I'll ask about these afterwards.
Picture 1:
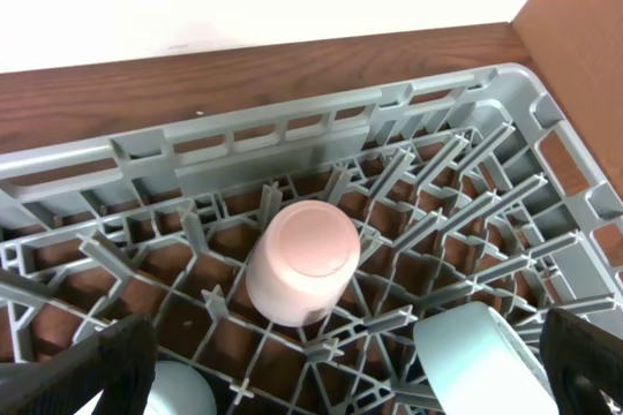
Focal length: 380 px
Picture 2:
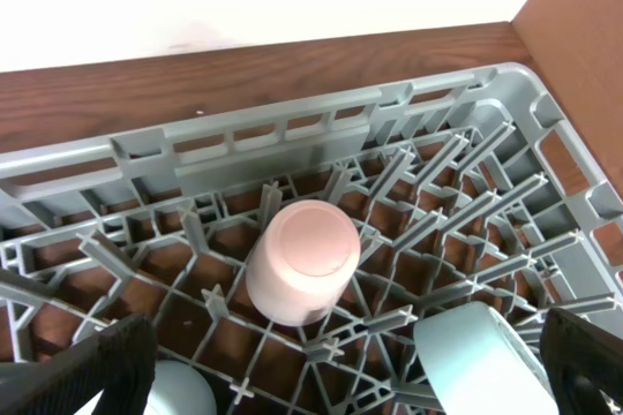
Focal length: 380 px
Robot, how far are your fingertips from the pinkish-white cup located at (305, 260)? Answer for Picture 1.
12.2 centimetres.
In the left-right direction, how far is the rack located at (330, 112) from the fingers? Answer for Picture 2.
1.7 centimetres to the left.
